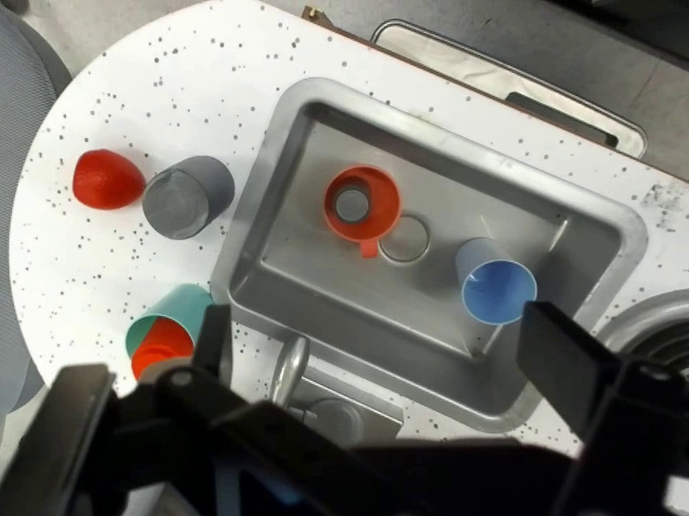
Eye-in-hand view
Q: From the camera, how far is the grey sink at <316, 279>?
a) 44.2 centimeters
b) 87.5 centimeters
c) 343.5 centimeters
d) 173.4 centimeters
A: a) 44.2 centimeters
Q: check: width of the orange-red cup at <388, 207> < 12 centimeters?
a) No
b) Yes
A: b) Yes
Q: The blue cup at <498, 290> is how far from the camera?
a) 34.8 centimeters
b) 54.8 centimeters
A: a) 34.8 centimeters
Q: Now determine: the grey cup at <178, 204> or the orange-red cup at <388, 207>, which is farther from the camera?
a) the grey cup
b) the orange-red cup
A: b) the orange-red cup
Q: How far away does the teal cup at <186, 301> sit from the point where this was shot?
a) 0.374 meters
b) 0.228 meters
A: a) 0.374 meters
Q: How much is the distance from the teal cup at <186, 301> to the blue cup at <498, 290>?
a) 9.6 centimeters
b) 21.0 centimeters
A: b) 21.0 centimeters
